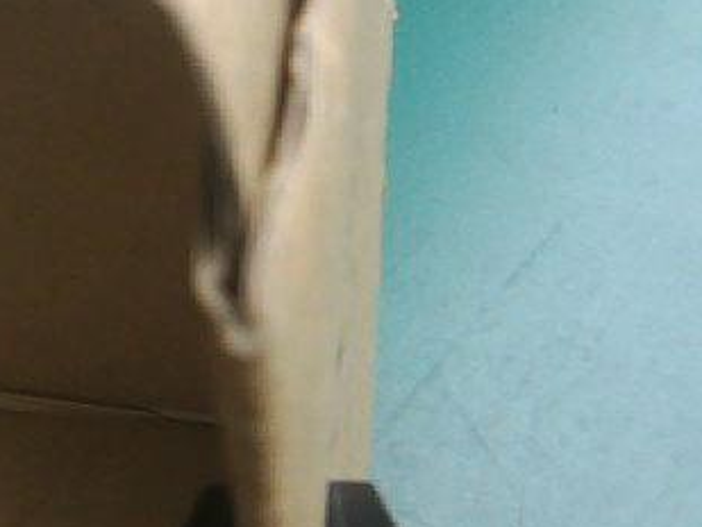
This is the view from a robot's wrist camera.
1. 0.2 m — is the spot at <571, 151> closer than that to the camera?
no
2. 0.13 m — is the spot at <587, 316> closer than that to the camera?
no
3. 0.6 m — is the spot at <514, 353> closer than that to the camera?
yes
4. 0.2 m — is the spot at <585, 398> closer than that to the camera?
no
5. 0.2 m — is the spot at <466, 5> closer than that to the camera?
no
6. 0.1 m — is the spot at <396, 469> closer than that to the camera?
no
